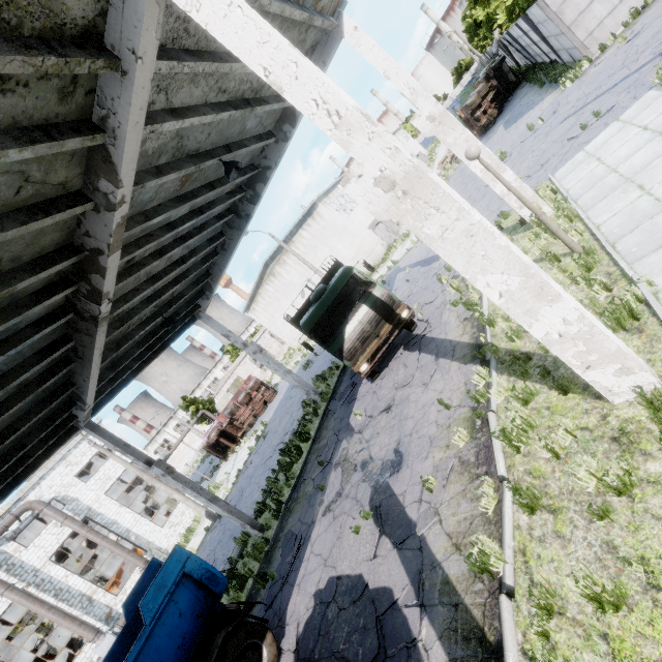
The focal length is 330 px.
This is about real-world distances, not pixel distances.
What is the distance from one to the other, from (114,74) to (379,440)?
31.0 ft

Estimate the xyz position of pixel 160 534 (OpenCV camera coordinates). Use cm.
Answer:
(-1317, 1574, 2562)

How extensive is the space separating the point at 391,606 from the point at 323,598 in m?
2.39

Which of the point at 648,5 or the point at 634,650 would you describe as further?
the point at 648,5

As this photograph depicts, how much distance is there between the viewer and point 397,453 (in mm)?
8469

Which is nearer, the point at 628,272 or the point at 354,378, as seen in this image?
the point at 628,272

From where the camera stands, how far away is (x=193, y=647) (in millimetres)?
7043

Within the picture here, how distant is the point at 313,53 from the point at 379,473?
1144 cm

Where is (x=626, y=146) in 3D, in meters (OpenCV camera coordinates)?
(7.69, -4.81, 8.62)

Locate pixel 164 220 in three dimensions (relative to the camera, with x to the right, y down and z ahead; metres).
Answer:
(-4.44, -2.95, 8.85)

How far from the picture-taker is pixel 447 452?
6949 mm

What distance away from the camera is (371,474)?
8.88 m

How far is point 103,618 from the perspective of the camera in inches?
853

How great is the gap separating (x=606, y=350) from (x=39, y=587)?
31.8 m

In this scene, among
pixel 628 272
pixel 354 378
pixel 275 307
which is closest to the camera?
pixel 628 272

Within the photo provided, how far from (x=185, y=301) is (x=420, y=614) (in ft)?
45.1

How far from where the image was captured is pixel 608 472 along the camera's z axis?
4.03 meters

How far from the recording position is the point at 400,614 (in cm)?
538

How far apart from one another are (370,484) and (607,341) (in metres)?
6.36

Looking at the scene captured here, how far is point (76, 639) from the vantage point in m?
26.1

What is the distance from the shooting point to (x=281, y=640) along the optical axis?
24.9 ft

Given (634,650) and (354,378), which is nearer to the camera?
(634,650)

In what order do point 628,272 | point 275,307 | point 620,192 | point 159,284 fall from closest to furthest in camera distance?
point 628,272 → point 620,192 → point 159,284 → point 275,307
